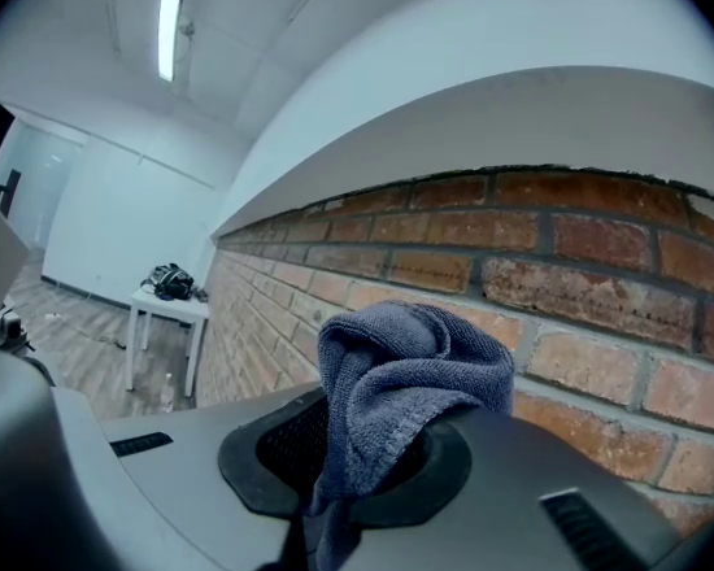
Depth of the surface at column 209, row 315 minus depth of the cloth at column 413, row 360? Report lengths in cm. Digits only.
116.9

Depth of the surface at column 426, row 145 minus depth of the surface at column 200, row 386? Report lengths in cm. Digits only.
-85.2

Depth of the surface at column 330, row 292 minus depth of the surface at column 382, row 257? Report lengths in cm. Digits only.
6.0

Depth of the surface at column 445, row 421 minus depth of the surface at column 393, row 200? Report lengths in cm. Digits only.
-24.3

